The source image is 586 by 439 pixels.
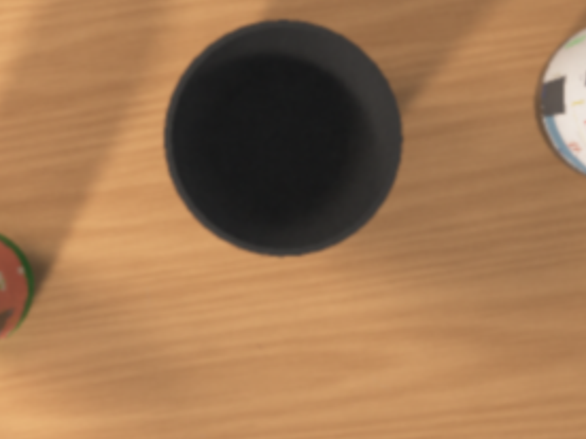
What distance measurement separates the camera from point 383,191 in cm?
43.6

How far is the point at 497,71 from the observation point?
0.51m

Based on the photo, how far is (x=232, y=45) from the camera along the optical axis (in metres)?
0.44

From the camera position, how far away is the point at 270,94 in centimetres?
50.7

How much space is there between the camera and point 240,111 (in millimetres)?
507
